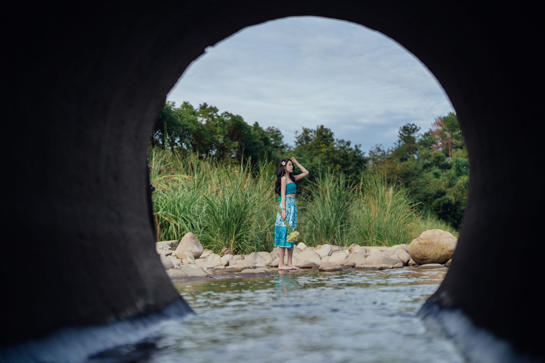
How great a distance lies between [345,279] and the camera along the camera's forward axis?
5.99m

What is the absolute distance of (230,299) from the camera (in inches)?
169

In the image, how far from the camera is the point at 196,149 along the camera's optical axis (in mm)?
26391

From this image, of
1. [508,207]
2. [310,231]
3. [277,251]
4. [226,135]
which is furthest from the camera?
[226,135]

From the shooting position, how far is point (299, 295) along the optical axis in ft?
15.0

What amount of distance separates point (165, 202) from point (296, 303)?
6.13m

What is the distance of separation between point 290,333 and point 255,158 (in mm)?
23704

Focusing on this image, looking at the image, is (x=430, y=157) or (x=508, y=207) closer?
(x=508, y=207)

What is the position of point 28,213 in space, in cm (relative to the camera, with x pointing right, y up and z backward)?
(-115, -15, -207)

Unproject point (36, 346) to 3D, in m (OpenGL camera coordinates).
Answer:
(-1.08, -0.76, -2.02)

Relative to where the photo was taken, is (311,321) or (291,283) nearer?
(311,321)

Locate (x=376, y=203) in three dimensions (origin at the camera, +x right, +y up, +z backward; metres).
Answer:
(2.75, -0.59, -11.70)

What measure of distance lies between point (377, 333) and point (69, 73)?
2374 millimetres

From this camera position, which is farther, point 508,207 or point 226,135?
point 226,135

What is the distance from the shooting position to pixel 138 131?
10.9 feet

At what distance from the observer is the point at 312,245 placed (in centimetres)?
1073

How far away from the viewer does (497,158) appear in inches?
96.1

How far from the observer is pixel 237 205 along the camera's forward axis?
28.6 ft

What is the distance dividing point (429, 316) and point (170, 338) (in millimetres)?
1755

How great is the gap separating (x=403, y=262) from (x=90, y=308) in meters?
6.88

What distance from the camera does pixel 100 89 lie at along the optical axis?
2615 mm

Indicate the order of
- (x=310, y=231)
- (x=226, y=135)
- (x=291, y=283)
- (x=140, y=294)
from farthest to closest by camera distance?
(x=226, y=135) > (x=310, y=231) > (x=291, y=283) > (x=140, y=294)

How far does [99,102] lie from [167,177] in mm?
8606
